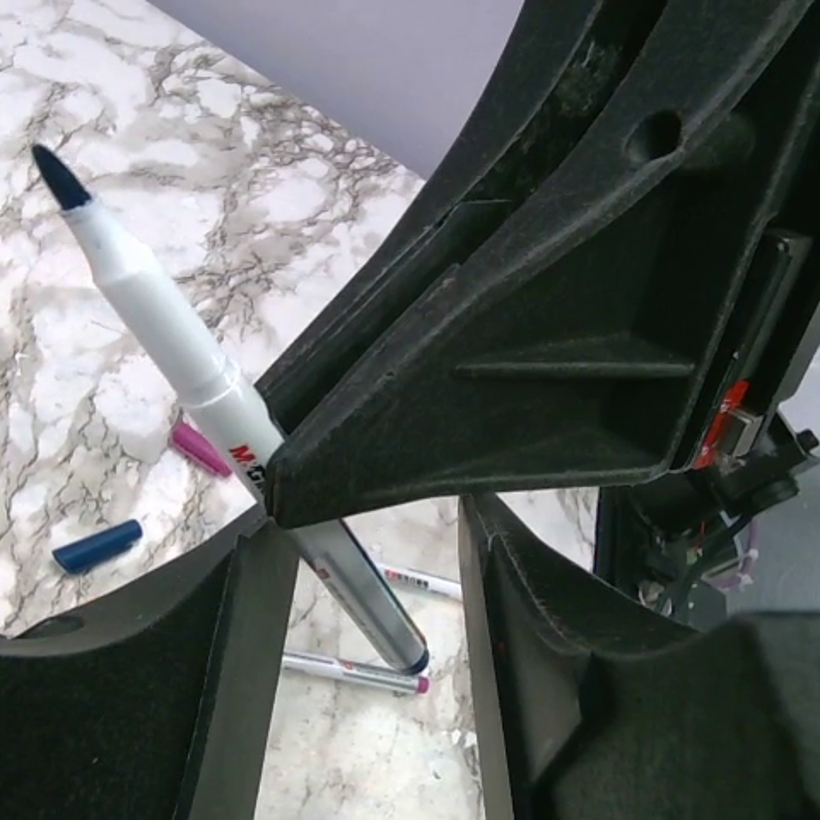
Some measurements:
From the blue cap seen at (86, 554), the jaws are off to the right as seen in the photo.
The correct sideways move for the gripper to avoid the purple cap seen at (192, 448) is to the right.
